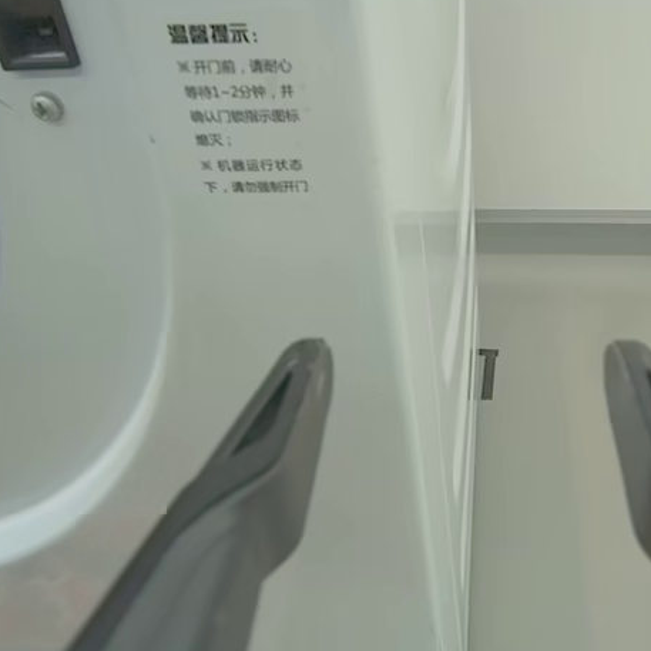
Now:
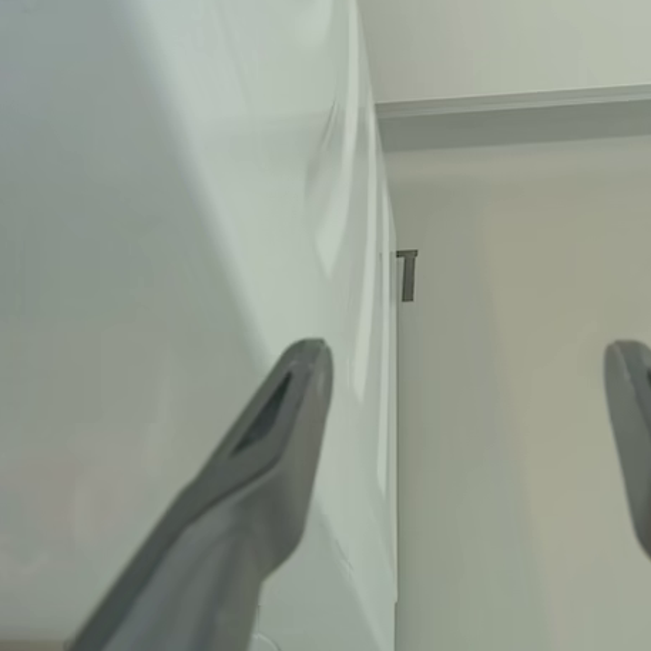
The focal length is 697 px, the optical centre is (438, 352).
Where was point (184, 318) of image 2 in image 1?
[358, 430]
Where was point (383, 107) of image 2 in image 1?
[483, 213]
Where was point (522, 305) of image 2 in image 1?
[598, 412]
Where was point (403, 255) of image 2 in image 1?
[485, 353]
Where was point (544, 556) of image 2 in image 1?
out of view
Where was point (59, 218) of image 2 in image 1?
[281, 347]
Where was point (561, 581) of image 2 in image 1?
out of view
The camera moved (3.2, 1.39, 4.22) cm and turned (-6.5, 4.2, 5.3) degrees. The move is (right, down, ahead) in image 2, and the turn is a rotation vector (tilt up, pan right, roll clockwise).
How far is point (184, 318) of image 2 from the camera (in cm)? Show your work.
In image 1: (358, 430)
Lens distortion: small
Corrected for the turn = (358, 430) rotated by (6.5, -4.2, -5.3) degrees = (310, 361)
Parallax in x = 310 - 184 = 126 px
Pixels from centre = 310 - 438 = -128 px
Depth = (focal length * move right - pixels from centre * move ahead) / parallax = (697 * 3.2 - (-128) * 4.22) / 126 = (2230.4 - (-540.16)) / 126 = 2770.56 / 126 = 22.0 cm
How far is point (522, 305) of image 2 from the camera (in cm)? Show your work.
In image 1: (598, 412)
Lens distortion: small
Corrected for the turn = (598, 412) rotated by (6.5, -4.2, -5.3) degrees = (546, 320)
Parallax in x = 546 - 522 = 24 px
Pixels from centre = 546 - 438 = 108 px
Depth = (focal length * move right - pixels from centre * move ahead) / parallax = (697 * 3.2 - 108 * 4.22) / 24 = (2230.4 - 455.76) / 24 = 1774.64 / 24 = 73.9 cm
